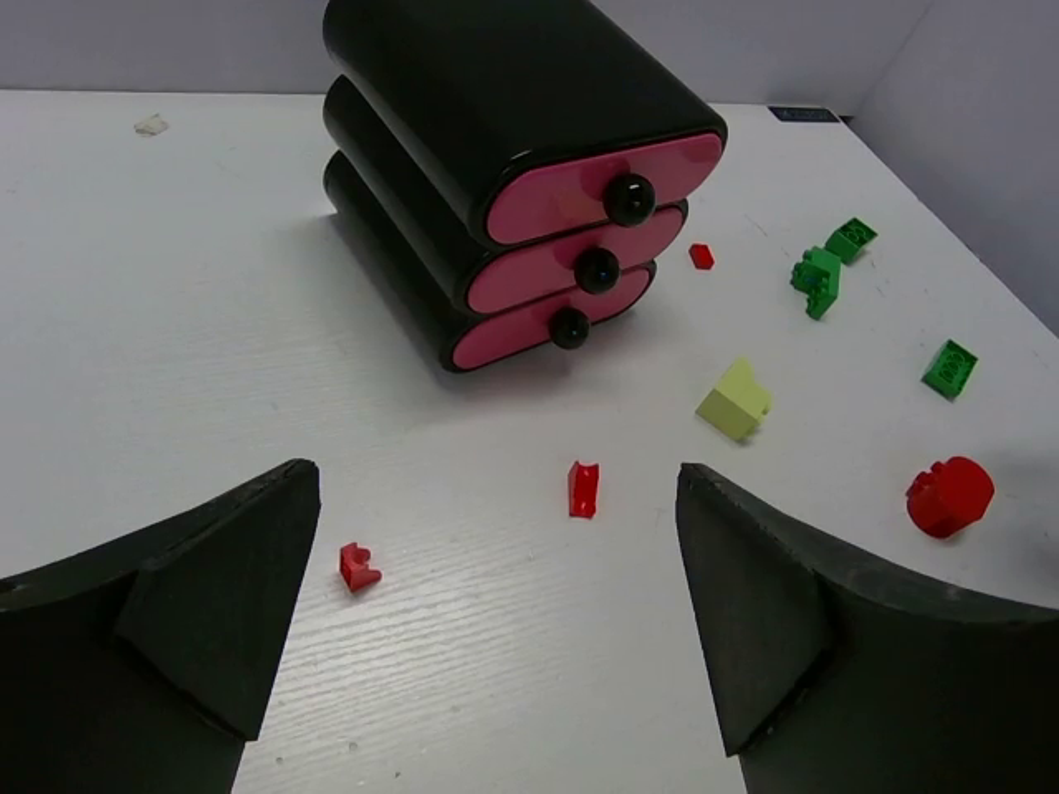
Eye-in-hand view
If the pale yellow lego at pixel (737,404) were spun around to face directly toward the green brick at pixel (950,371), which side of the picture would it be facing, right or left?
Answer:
right
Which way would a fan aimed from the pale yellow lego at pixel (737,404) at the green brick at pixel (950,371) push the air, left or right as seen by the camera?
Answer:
right
